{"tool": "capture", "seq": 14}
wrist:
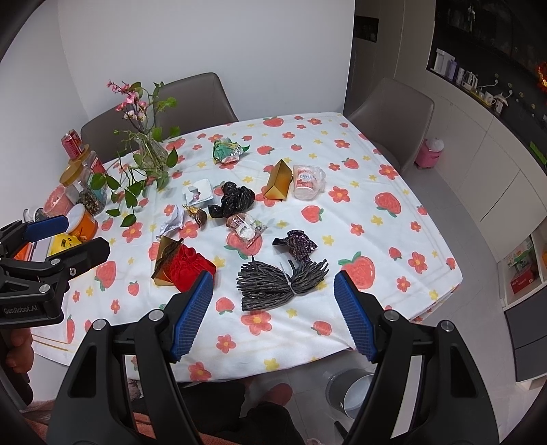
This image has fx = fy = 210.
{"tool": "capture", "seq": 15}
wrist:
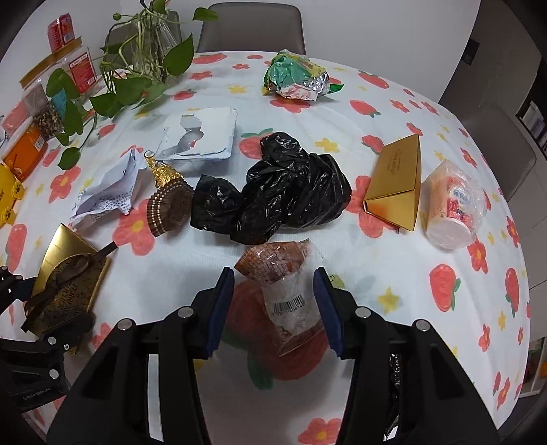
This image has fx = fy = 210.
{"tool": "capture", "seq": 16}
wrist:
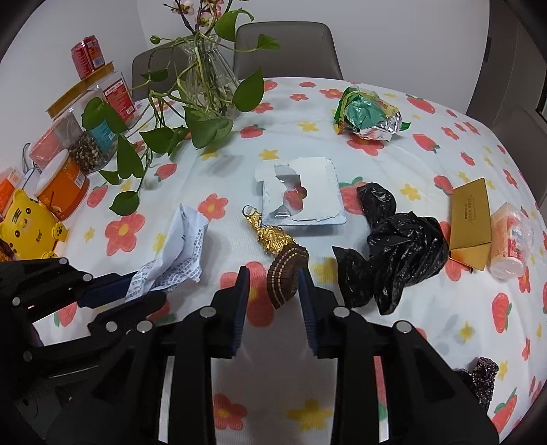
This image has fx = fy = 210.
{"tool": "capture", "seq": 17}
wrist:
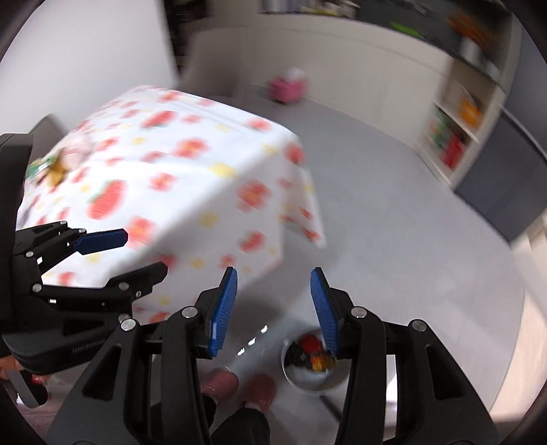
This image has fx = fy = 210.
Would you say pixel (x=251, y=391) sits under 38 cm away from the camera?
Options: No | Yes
No

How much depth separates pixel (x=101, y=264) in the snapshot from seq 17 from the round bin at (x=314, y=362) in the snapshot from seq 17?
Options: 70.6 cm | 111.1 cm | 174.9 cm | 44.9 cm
44.9 cm

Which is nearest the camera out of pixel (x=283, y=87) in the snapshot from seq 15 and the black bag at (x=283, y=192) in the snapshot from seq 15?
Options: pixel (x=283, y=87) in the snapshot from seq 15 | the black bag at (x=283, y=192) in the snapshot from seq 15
the black bag at (x=283, y=192) in the snapshot from seq 15

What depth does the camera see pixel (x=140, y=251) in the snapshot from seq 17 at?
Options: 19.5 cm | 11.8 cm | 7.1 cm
19.5 cm

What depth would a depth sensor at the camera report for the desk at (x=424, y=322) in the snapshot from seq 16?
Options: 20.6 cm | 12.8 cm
12.8 cm

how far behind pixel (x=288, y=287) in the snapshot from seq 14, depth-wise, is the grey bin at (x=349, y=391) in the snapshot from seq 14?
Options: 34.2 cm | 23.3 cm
23.3 cm

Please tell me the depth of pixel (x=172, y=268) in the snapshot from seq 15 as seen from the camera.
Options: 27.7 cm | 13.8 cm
13.8 cm

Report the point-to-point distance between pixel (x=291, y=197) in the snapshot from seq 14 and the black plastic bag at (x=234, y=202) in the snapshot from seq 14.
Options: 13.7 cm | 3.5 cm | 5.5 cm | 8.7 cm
13.7 cm

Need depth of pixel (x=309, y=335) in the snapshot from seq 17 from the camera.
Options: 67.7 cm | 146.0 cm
67.7 cm

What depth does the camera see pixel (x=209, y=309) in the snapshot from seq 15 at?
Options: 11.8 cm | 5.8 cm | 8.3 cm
8.3 cm

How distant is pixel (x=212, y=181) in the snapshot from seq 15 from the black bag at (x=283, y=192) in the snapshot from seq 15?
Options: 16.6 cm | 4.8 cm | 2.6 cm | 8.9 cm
4.8 cm

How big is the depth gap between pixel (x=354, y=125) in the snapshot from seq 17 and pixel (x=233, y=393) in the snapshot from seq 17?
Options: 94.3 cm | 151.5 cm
94.3 cm

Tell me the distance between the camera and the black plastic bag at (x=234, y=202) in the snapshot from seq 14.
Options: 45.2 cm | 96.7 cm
45.2 cm

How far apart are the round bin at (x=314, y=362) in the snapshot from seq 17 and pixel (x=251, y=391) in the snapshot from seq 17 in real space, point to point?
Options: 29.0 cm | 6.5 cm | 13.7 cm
29.0 cm

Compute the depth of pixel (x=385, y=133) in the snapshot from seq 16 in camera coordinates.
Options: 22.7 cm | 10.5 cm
22.7 cm

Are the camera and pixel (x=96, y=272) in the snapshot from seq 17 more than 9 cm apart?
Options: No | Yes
Yes

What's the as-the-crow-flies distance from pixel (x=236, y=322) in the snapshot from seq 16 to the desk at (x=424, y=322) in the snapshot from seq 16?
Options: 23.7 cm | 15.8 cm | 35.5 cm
15.8 cm

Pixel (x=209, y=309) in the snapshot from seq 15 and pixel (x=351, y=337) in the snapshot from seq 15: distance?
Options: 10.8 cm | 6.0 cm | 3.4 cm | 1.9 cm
6.0 cm

